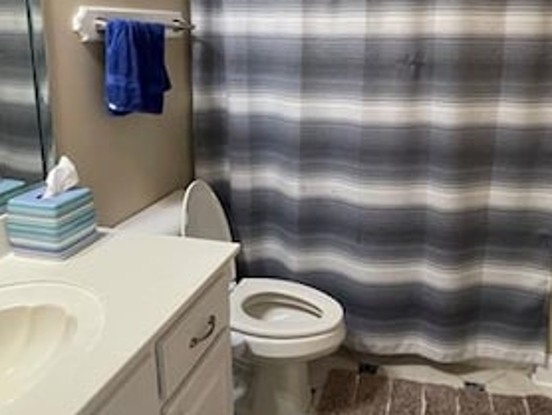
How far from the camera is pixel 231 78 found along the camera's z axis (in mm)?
1951

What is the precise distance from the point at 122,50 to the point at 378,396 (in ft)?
4.88

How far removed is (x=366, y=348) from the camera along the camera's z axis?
2.10 meters

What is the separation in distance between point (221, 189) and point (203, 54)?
0.54 metres

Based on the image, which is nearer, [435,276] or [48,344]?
[48,344]

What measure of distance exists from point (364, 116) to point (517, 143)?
1.72ft

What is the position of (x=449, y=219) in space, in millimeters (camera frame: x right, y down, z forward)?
(620, 29, 1850)

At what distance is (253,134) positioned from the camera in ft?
6.55

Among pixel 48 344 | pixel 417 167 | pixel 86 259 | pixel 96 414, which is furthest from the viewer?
pixel 417 167

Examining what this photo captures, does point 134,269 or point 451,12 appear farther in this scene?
point 451,12

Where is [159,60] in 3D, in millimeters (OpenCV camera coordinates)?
(-344, -451, 1550)

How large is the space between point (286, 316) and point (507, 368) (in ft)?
3.01

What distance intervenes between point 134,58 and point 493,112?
117 centimetres

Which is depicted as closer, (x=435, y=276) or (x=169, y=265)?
(x=169, y=265)

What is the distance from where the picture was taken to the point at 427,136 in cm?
180

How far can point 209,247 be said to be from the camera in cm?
128

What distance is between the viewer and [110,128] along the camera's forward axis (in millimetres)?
1607

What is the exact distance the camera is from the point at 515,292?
1.92m

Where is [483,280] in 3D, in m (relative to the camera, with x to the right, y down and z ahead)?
(0.77, 0.26, 1.95)

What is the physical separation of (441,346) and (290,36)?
4.21 ft

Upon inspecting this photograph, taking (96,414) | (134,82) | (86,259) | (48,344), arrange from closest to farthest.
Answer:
1. (96,414)
2. (48,344)
3. (86,259)
4. (134,82)

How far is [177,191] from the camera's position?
2019 mm

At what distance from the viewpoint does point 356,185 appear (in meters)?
1.91
